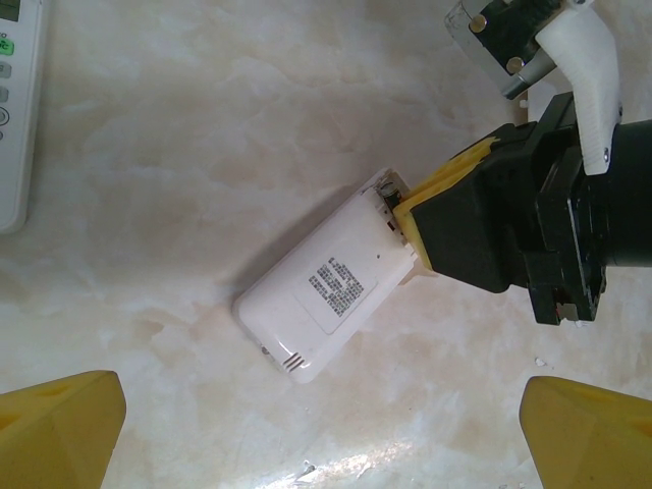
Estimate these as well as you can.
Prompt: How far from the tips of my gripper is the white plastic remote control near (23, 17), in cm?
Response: 19.5 centimeters

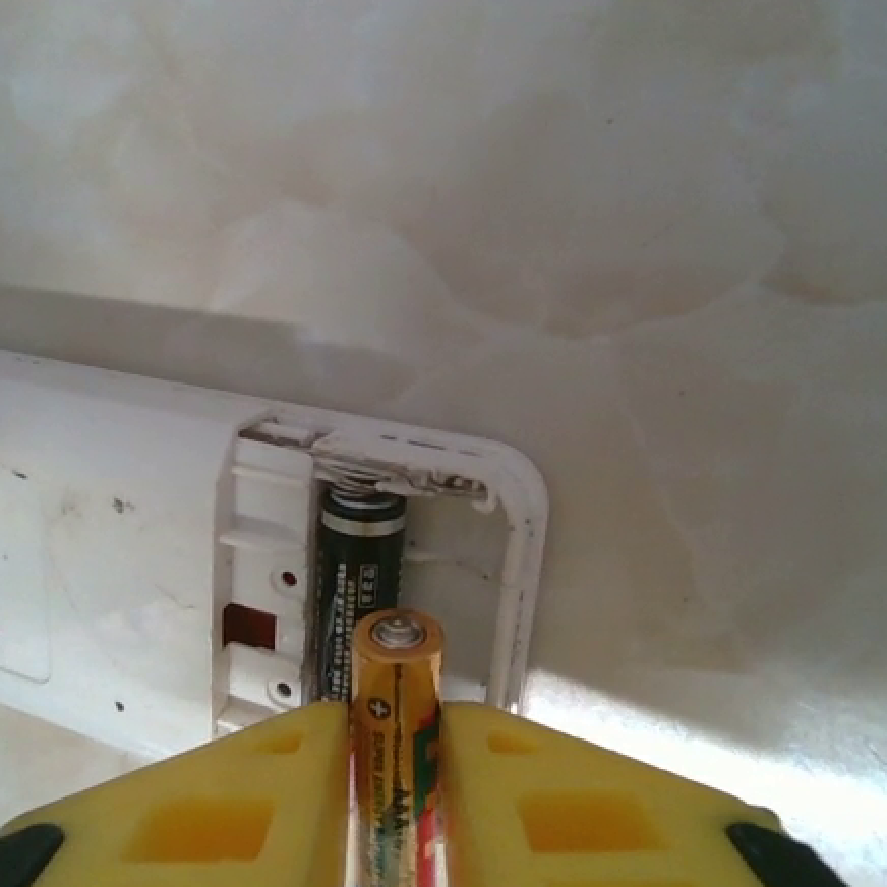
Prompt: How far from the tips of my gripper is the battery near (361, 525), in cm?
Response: 2.5 centimeters

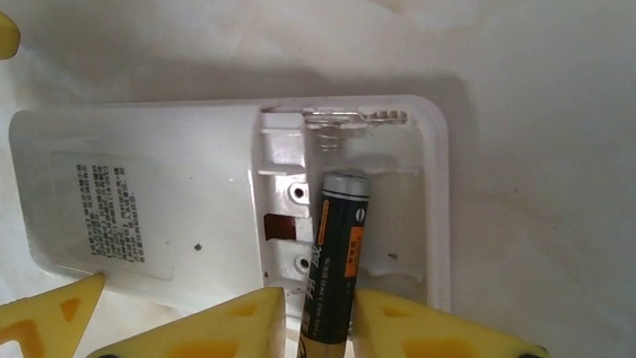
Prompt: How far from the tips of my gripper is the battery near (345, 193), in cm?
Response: 2.6 centimeters

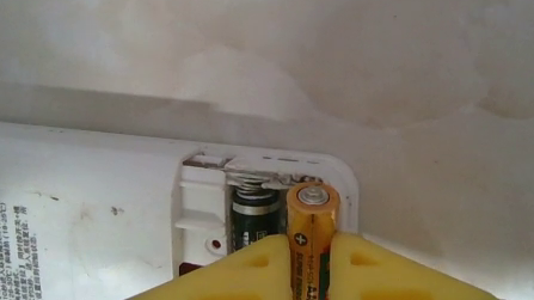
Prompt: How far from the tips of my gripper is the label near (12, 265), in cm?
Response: 7.5 centimeters

